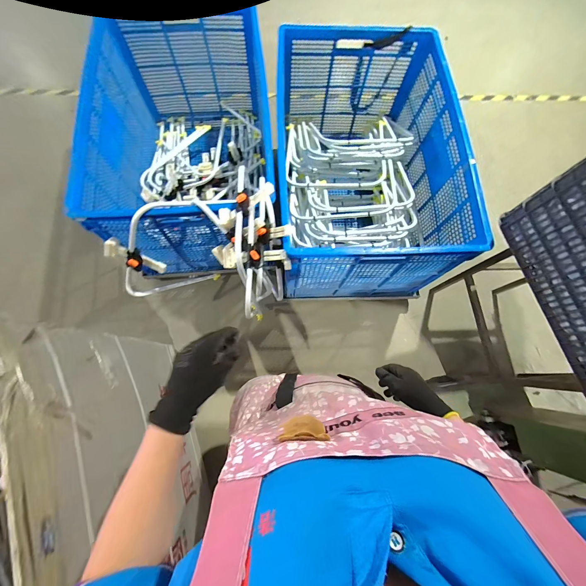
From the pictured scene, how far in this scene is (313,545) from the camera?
0.16 m

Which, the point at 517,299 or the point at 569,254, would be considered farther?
the point at 517,299

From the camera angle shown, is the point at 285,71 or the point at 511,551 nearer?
the point at 511,551

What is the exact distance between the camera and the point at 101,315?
1.40m

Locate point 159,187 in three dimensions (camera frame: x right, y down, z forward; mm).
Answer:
(-707, -558, 1426)

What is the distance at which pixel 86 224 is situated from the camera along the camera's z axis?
92.5 cm

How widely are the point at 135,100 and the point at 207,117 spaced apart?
1.333ft

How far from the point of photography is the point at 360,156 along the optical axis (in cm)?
124.6

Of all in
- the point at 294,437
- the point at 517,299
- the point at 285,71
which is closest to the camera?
the point at 294,437

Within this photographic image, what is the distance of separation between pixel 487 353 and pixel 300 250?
1.01 metres

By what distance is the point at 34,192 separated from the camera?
1.95m

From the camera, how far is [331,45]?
3.990 ft

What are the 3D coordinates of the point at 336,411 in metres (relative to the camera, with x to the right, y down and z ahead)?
(0.053, 0.143, 0.323)

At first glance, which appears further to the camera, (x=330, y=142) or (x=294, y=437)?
(x=330, y=142)

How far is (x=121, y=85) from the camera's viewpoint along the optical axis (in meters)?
1.30

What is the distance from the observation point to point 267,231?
2.824 ft

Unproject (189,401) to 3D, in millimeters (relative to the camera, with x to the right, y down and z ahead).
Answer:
(-138, 146, 360)

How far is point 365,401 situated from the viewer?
327mm

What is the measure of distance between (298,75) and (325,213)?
759 mm

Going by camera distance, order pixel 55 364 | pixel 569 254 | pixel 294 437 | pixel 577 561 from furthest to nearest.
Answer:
pixel 569 254, pixel 55 364, pixel 294 437, pixel 577 561

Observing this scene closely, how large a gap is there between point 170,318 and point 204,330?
0.623ft

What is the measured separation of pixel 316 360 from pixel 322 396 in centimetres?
105.5

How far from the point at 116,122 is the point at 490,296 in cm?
220.6
